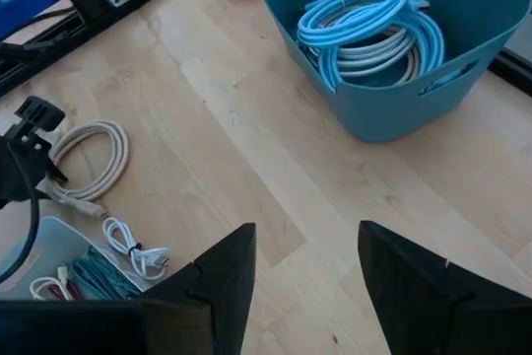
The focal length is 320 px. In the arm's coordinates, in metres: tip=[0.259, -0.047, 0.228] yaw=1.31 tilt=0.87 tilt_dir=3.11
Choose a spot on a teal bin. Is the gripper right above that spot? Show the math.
Teal bin: at (379, 112)
Going straight down, the gripper lands at: (349, 306)
Offset right in the image ≈ 0.050 m
Offset up in the image ≈ 0.165 m
Image right, in the arm's axes = (cos(yaw), sin(yaw)) = (cos(1.31), sin(1.31)) = (0.258, 0.966)
Image up, in the arm's axes = (-sin(yaw), cos(yaw)) = (-0.966, 0.258)
Move = offset right × image right + offset up × image up = 0.050 × (0.258, 0.966) + 0.165 × (-0.966, 0.258) = (-0.146, 0.091) m
Target = tip + move = (0.259, -0.047) + (-0.146, 0.091) = (0.113, 0.044) m
Length of the move = √((-0.146)² + 0.091²) = 0.172 m
Lined up (within 0.02 m)? 0.172 ≥ 0.02, so no
